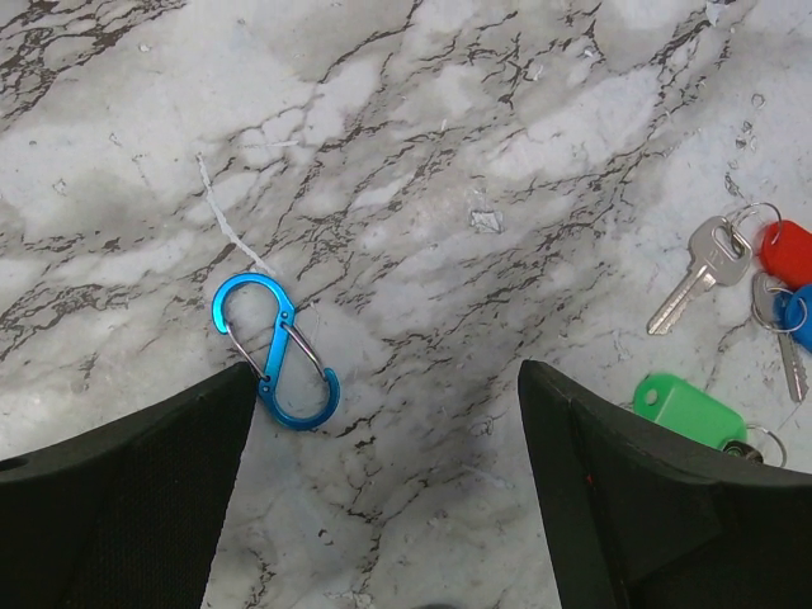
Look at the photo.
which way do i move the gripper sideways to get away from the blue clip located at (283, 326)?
right
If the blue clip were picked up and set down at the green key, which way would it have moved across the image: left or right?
right
